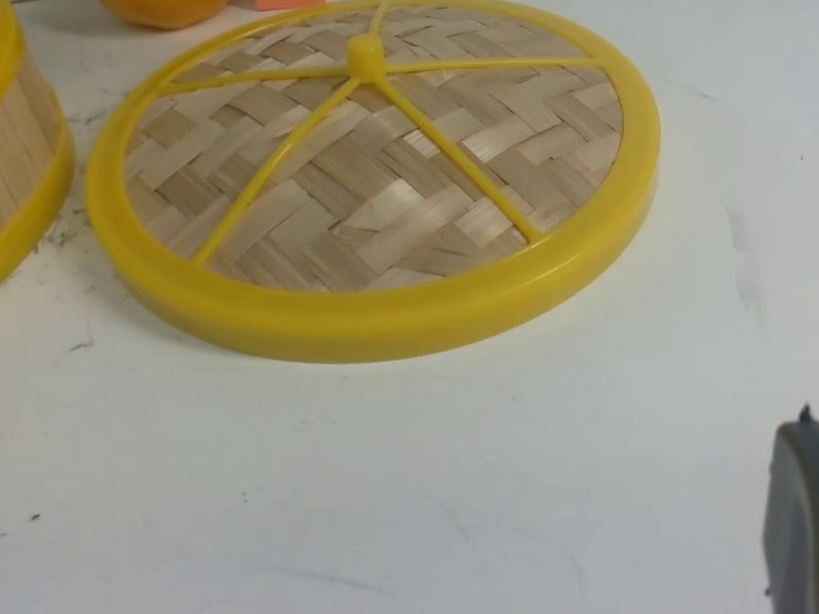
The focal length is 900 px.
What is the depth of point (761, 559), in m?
0.23
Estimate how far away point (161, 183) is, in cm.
33.3
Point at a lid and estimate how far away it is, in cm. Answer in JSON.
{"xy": [369, 177], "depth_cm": 31.3}
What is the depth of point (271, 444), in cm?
27.1
